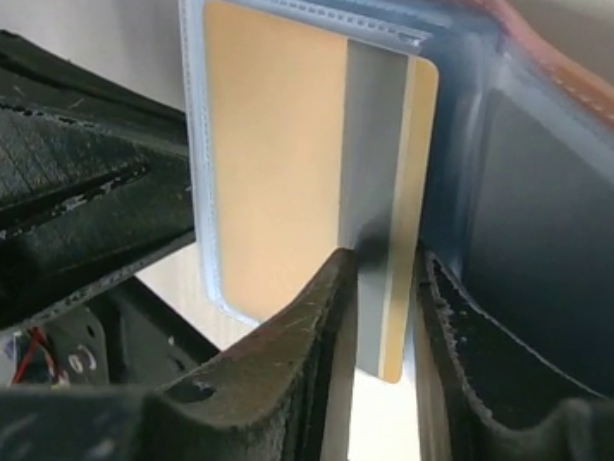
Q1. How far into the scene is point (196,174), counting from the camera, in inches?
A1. The camera is 6.9 inches from point (196,174).

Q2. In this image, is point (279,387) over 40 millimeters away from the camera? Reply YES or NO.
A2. YES

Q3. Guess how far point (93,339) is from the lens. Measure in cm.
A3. Depth: 32.9 centimeters.

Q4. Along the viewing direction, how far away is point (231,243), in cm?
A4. I'd say 18.1 centimeters.

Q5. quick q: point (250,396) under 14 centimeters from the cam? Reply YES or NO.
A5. YES

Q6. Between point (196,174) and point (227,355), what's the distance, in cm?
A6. About 8.9 centimeters.

